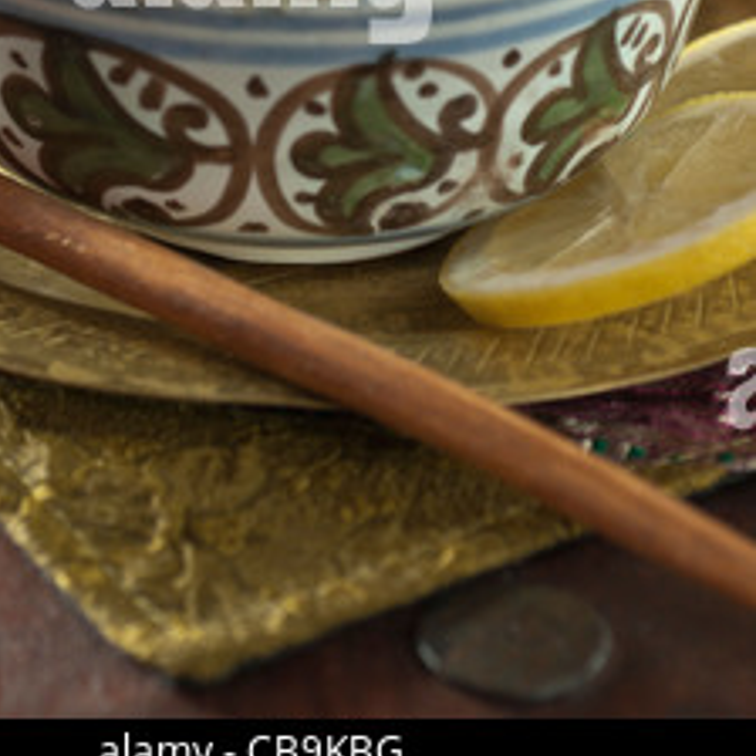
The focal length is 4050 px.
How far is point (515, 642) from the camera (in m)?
0.602
